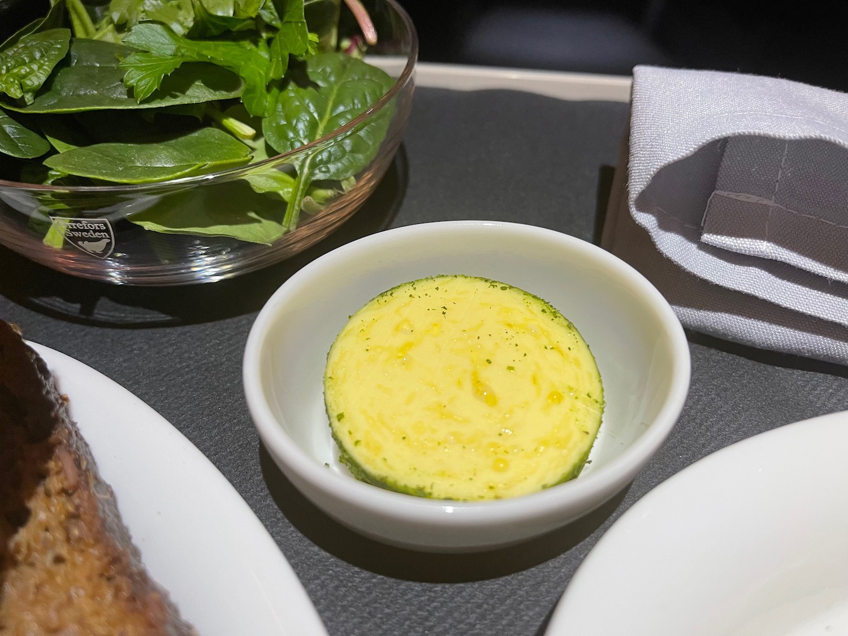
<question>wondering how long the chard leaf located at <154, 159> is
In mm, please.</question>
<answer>42 millimeters.</answer>
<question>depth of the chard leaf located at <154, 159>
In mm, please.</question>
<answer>176 millimeters.</answer>
